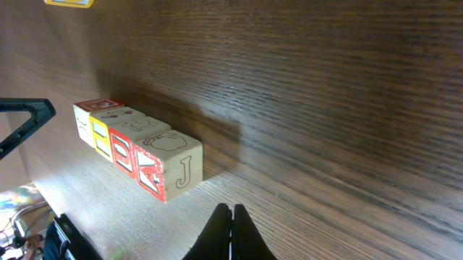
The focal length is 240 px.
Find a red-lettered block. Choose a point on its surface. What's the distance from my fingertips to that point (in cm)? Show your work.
Where the fingertips would meet: at (228, 215), depth ≈ 9.5 cm
Red-lettered block: at (131, 131), depth ≈ 14.6 cm
Forward = object depth − fingertip depth = 14.6 − 9.5 = 5.1 cm
Right of the fingertips ≈ -6.1 cm
Down from the fingertips ≈ -3.4 cm
Total distance = √(forward² + right² + down²) = √(5.1² + (-6.1)² + (-3.4)²) = 8.6 cm
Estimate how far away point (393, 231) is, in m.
0.088
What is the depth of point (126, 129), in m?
0.147
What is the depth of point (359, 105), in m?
0.085
